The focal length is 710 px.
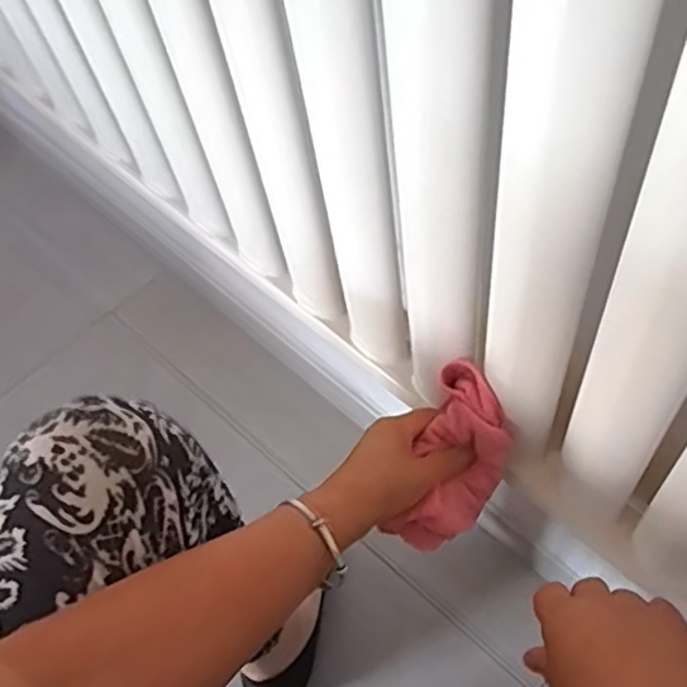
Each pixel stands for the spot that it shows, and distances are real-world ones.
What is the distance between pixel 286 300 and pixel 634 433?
0.39m

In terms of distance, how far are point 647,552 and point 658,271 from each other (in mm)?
250

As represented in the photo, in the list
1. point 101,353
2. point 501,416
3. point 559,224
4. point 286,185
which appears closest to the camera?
point 559,224

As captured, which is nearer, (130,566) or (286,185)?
(130,566)

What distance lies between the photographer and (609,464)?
44.9cm

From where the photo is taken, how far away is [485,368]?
0.49 meters

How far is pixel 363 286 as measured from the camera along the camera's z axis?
0.57m

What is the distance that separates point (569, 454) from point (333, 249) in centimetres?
23.3

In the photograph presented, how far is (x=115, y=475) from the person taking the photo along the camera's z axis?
1.360 ft

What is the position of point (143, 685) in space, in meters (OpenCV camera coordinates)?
(-0.099, 0.171, 0.349)

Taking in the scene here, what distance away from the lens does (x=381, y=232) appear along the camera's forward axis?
19.78 inches

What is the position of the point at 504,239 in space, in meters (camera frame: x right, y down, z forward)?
(0.090, -0.056, 0.394)

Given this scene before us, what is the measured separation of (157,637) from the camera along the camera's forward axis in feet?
1.18

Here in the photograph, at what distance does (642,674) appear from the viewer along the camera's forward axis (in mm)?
280

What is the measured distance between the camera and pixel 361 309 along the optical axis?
1.942ft

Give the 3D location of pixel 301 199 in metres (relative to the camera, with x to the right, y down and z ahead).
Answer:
(-0.027, -0.102, 0.553)

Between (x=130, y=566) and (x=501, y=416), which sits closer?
(x=130, y=566)

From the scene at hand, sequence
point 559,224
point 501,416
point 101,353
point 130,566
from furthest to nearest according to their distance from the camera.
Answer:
1. point 101,353
2. point 501,416
3. point 130,566
4. point 559,224

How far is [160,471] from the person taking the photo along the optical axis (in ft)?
1.41

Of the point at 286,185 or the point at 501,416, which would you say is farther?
the point at 286,185

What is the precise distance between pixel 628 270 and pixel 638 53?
10.0 cm

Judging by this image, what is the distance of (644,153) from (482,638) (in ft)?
2.00

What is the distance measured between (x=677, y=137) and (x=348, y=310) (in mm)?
358
